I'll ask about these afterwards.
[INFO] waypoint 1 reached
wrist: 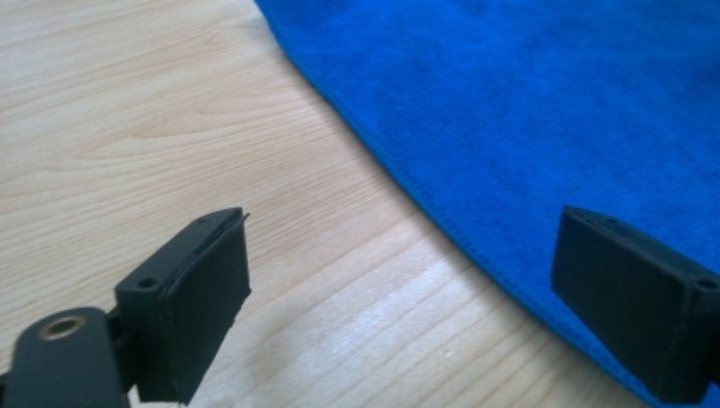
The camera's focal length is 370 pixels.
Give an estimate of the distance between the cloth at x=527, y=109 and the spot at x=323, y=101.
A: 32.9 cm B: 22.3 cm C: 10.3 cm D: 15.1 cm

C

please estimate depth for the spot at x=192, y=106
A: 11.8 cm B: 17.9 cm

B

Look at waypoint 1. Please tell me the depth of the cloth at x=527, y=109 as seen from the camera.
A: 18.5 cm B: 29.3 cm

A

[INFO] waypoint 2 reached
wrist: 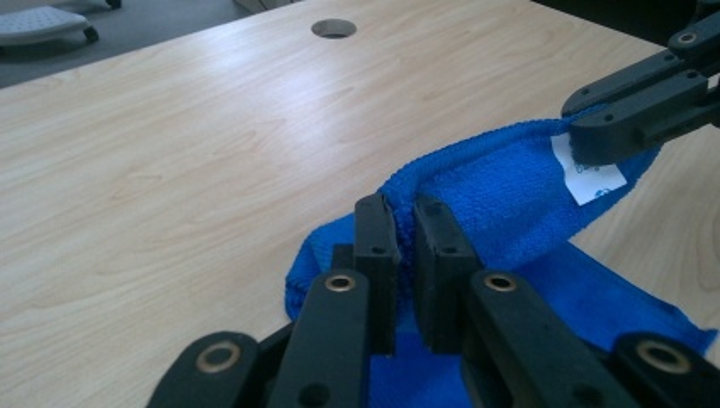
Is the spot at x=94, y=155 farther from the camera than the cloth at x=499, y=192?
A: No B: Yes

B

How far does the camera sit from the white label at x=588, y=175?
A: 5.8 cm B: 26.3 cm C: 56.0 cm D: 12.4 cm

D

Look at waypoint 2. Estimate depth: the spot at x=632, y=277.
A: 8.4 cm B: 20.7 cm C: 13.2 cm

B

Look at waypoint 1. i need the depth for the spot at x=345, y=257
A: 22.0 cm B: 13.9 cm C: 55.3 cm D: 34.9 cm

B

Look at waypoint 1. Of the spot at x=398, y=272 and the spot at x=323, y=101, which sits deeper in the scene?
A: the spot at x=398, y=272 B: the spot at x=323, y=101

B

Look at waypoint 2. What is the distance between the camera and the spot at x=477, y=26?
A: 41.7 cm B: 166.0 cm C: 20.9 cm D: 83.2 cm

A

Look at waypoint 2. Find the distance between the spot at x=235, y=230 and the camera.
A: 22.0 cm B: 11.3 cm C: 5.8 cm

A

